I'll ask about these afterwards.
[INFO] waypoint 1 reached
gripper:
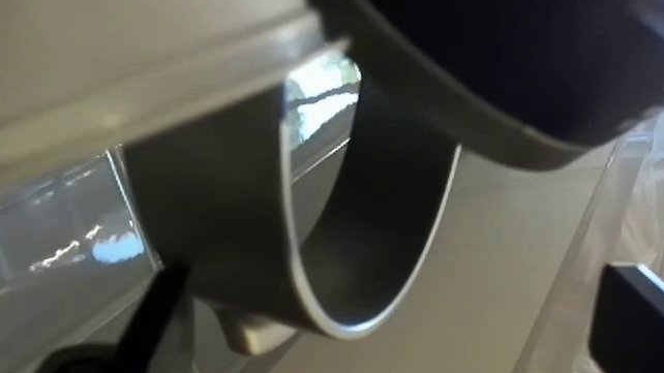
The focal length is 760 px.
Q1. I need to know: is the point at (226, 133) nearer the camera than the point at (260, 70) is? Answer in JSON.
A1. {"value": false}

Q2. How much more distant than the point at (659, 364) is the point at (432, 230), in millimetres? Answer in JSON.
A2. {"value_mm": 72}

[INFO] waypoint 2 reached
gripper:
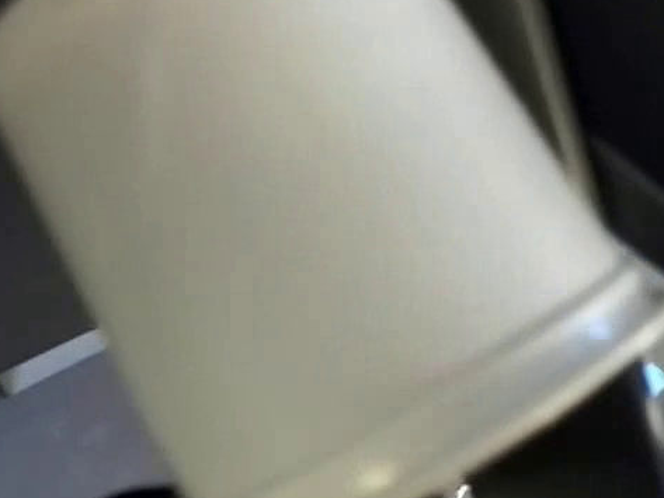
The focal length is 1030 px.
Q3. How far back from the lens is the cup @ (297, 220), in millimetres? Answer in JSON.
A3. {"value_mm": 74}

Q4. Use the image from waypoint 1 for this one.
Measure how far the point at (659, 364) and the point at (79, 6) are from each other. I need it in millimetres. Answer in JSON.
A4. {"value_mm": 119}

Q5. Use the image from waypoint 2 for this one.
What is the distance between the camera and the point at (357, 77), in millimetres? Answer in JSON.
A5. {"value_mm": 76}

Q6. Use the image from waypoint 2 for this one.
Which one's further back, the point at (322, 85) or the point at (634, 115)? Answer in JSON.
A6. {"value": "point at (634, 115)"}

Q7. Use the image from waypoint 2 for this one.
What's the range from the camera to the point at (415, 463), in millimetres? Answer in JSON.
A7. {"value_mm": 69}

